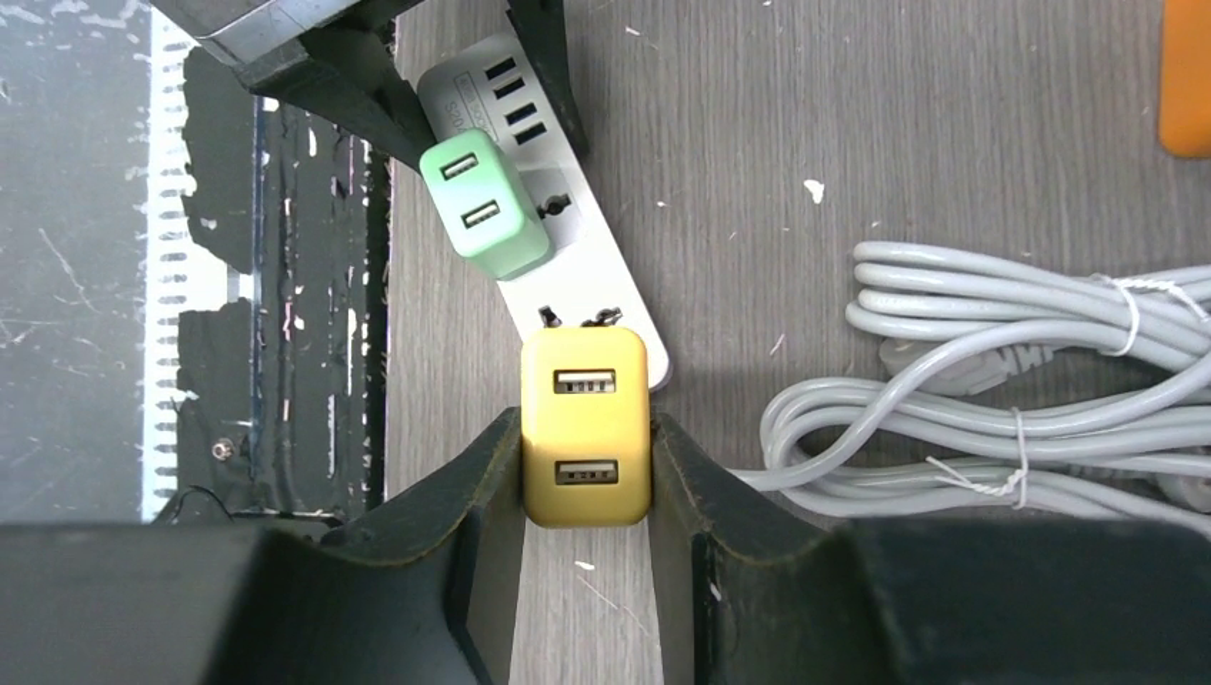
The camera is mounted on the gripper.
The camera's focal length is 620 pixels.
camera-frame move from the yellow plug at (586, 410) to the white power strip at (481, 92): 4 cm to the left, 11 cm up and 12 cm forward
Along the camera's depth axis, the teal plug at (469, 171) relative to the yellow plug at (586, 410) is farther.
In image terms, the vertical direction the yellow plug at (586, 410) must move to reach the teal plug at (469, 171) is up.
